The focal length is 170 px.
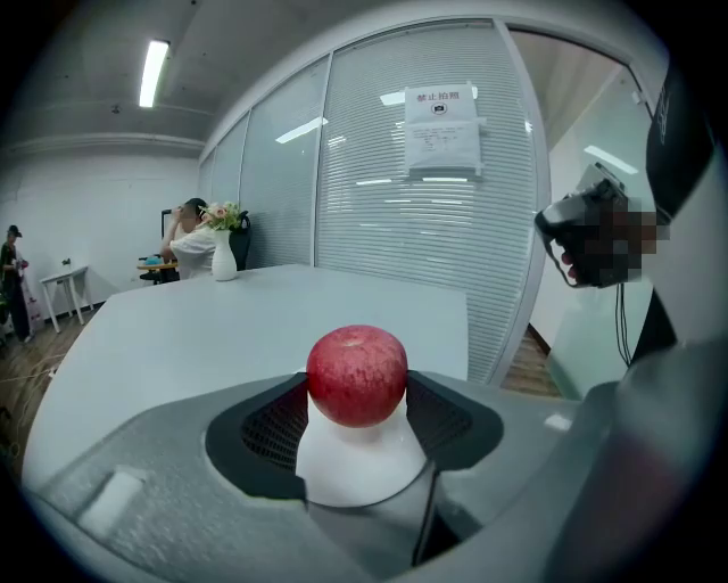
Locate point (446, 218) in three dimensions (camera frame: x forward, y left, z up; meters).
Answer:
(0.655, -0.350, 0.302)

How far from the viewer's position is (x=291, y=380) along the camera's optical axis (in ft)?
0.267

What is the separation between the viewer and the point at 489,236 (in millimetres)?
588

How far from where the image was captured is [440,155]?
0.584 m

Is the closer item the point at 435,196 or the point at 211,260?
the point at 435,196

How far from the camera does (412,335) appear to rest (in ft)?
0.999

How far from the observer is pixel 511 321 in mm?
593

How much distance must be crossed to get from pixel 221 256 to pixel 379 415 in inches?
30.79

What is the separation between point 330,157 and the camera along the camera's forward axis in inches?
33.03

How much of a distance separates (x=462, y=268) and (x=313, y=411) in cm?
73.2

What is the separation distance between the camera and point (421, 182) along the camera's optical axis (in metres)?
0.666

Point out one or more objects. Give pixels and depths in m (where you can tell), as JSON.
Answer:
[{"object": "plate", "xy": [357, 469]}, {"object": "apple", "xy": [355, 372], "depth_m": 0.083}]

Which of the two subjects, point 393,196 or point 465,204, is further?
point 393,196

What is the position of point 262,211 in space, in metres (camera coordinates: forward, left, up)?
(1.236, 0.845, 0.650)

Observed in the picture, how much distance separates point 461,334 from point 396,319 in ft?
0.449

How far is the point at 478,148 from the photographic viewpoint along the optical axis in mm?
506

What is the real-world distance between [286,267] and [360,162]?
2.401ft

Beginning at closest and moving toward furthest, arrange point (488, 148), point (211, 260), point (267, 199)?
point (488, 148) → point (211, 260) → point (267, 199)
